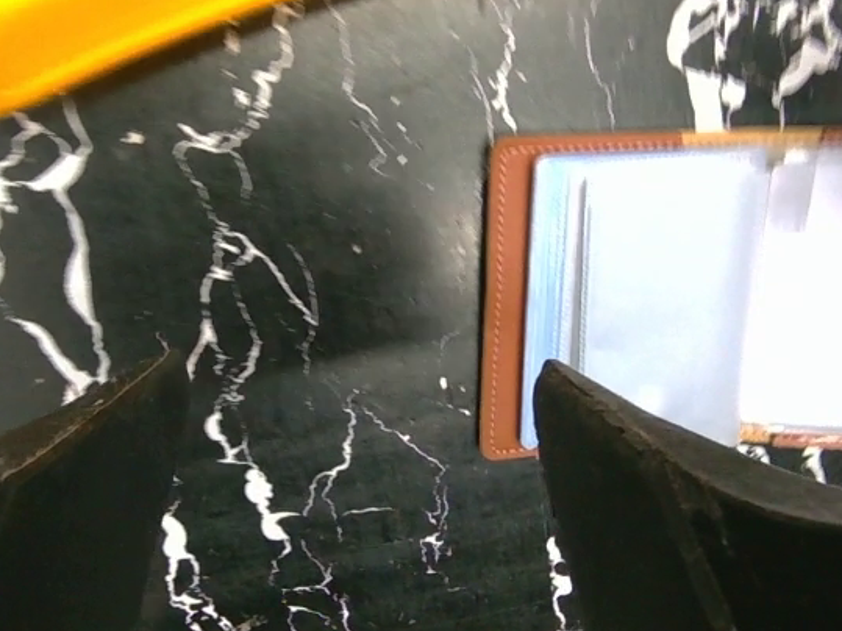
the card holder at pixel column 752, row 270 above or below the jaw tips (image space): above
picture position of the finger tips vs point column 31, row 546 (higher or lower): higher
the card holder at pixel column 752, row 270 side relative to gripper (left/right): right
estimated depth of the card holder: 206 millimetres
